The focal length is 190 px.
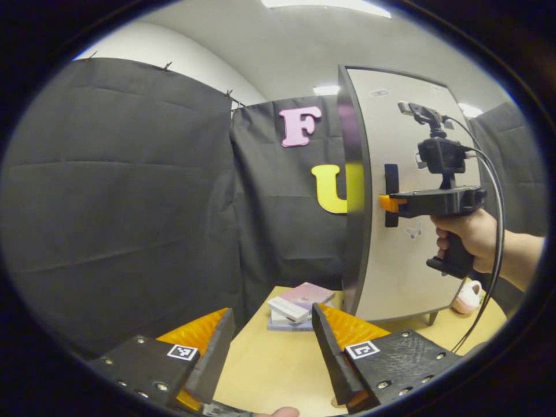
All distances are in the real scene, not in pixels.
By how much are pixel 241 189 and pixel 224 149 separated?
0.33 m

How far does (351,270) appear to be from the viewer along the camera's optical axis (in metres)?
0.56

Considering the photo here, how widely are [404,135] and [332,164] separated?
0.74 m

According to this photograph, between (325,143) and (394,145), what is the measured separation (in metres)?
0.79

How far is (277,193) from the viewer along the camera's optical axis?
1121 millimetres

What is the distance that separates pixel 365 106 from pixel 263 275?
3.789 ft

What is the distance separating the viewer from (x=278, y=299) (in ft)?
2.20

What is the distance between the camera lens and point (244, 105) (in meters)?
1.39

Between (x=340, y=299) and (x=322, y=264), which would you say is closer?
(x=340, y=299)

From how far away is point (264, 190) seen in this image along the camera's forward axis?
113.3 cm

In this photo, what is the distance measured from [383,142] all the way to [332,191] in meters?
0.69

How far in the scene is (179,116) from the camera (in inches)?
31.33

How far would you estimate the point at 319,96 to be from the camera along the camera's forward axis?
43.72 inches

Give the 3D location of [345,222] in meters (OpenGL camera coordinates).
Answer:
(0.394, -0.088, -1.025)

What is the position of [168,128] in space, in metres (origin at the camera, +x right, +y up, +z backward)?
(-0.550, 0.470, -0.738)

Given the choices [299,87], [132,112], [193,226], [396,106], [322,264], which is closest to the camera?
[396,106]

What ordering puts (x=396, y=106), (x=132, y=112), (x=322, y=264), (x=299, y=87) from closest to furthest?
(x=396, y=106) → (x=132, y=112) → (x=322, y=264) → (x=299, y=87)

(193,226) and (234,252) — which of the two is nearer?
(193,226)

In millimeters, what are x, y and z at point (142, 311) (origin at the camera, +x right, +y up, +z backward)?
(-592, -523, -529)

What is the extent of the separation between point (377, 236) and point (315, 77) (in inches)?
113.99

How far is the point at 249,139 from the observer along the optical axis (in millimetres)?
1191

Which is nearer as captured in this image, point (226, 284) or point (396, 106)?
point (396, 106)

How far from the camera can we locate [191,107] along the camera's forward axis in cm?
86.5
